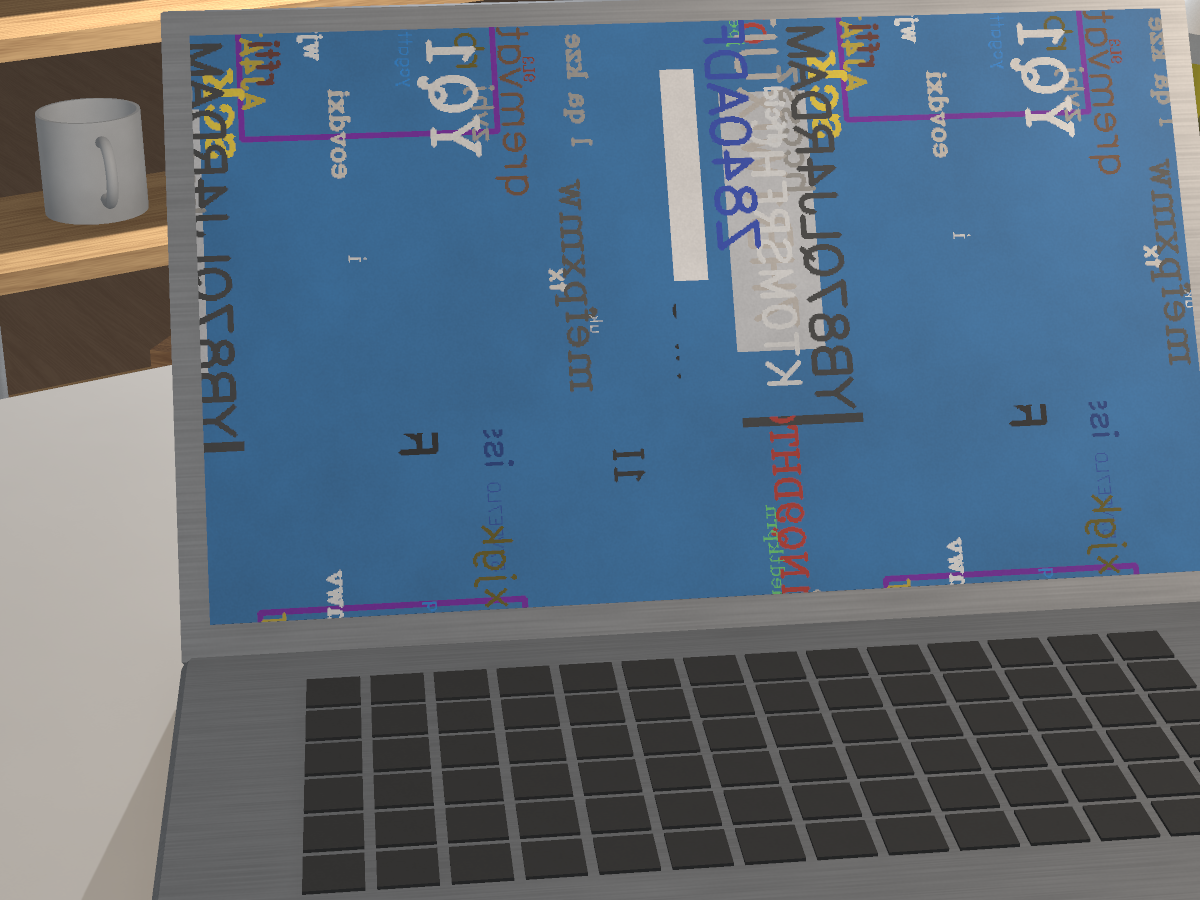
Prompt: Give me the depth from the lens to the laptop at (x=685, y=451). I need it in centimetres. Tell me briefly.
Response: About 70.2 centimetres.

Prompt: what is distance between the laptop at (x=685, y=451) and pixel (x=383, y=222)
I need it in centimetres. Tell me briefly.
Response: Best guess: 12.1 centimetres.

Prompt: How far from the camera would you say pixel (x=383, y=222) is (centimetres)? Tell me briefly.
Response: It's 70.6 centimetres away.

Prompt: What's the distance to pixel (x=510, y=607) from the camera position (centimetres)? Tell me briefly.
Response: 68.9 centimetres, roughly.

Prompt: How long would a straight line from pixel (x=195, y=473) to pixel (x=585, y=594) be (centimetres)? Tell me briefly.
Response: My estimate is 12.7 centimetres.

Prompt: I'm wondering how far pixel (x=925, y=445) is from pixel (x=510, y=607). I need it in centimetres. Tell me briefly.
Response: Somewhere around 14.3 centimetres.

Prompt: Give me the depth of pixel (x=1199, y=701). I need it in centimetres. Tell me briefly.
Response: About 64.9 centimetres.

